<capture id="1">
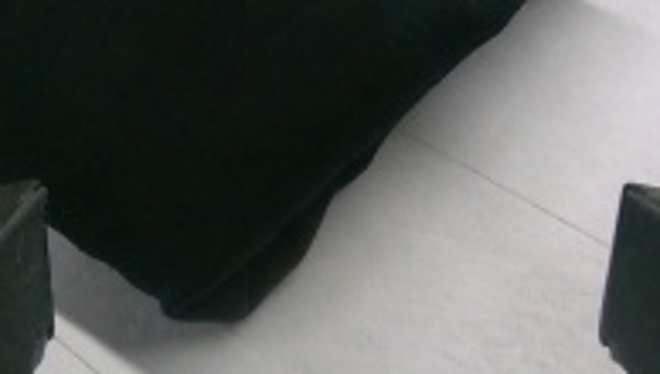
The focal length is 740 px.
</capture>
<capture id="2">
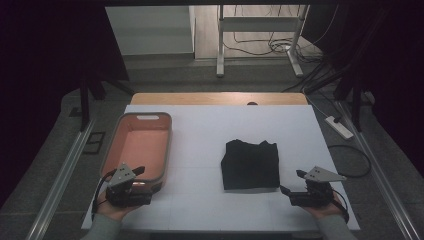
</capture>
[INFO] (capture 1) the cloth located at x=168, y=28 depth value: 169 millimeters.
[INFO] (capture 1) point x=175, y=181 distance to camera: 142 millimeters.
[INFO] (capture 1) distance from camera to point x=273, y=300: 161 millimeters.
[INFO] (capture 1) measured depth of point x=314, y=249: 170 millimeters.
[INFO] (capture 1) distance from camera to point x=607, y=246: 179 millimeters.
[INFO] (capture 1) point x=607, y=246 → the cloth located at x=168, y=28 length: 114 millimeters.
